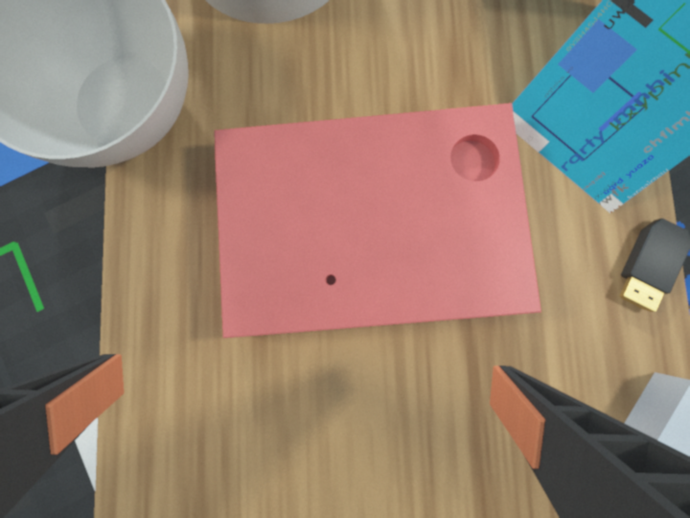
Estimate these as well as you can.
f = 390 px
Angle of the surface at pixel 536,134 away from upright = 45 deg
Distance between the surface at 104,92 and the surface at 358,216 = 5 inches
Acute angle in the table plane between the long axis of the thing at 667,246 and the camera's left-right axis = 62 deg
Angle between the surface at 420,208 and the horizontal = 0 deg
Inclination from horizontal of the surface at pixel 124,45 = 40 deg
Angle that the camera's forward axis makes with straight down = 7 deg
